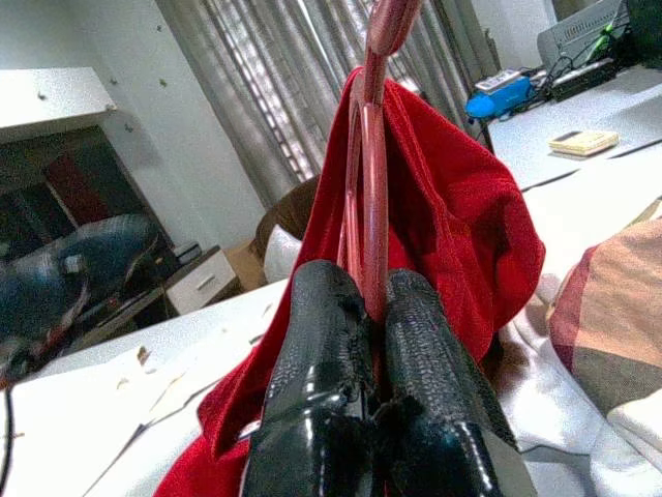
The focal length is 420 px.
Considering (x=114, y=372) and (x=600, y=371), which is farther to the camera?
(x=114, y=372)

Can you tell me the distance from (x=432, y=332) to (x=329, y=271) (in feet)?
0.077

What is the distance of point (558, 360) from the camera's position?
25.7cm

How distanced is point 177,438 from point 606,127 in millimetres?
782

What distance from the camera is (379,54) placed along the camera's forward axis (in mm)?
79

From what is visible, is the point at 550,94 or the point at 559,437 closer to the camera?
the point at 559,437

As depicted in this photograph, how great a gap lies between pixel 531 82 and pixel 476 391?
1309 mm

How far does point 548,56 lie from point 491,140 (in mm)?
344

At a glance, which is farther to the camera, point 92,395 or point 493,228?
point 92,395

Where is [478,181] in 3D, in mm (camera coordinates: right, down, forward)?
(82, -36, 230)

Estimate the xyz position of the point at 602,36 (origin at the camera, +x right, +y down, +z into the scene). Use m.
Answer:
(0.658, -0.506, 1.008)

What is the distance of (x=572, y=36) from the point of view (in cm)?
107.8

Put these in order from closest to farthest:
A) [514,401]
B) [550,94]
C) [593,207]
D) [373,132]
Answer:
[373,132] < [514,401] < [593,207] < [550,94]

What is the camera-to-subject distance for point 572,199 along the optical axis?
0.442 metres

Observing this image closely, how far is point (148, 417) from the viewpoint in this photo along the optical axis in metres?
0.514

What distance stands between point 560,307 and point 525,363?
2.15 inches

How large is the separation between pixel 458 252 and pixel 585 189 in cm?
31.9

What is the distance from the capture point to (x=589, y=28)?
1055mm

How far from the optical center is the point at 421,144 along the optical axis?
0.222 meters

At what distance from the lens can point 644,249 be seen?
21.6cm

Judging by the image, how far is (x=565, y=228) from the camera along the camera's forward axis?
38.6cm

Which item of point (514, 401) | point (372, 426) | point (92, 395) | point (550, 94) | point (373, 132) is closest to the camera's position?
point (372, 426)

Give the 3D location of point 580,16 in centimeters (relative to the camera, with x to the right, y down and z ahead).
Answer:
(63.5, -58.2, 105.6)
